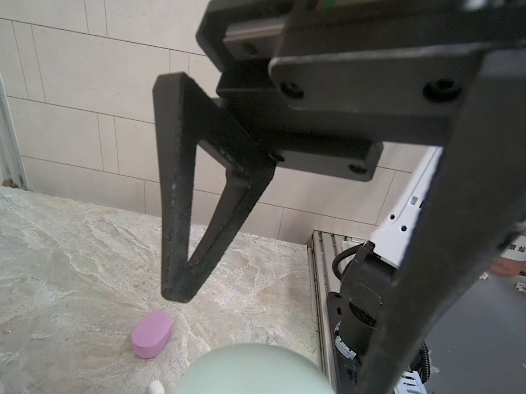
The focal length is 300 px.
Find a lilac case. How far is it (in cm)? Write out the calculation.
Location: (153, 334)
Edge pixels: (138, 323), (165, 344)
Size in the image = √((165 − 138)² + (344 − 323)²) = 34 px
Actual size ≈ 4.6 cm
Distance from the camera = focal length × actual size ÷ size in the image = 300 × 4.6 ÷ 34 = 40.6 cm
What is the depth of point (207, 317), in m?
0.447
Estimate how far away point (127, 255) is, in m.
0.531
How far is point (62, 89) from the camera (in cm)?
60.9
